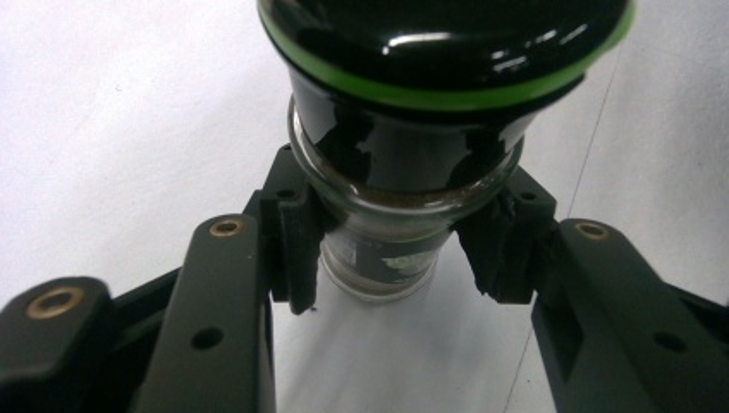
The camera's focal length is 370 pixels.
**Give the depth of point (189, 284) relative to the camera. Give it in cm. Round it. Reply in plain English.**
Seen from the camera, point (189, 284) lies at a depth of 5 cm.

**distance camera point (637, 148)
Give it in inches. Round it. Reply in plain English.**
Point (637, 148) has a depth from the camera of 6 in.

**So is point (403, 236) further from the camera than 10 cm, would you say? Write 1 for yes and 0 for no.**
0

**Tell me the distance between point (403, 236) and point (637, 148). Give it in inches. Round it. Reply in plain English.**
Going straight from point (403, 236) to point (637, 148) covers 6 in.

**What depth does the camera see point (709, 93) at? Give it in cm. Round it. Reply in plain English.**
Looking through the camera, point (709, 93) is about 17 cm away.

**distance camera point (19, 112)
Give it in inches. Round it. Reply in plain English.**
From the lens, point (19, 112) is about 6 in away.

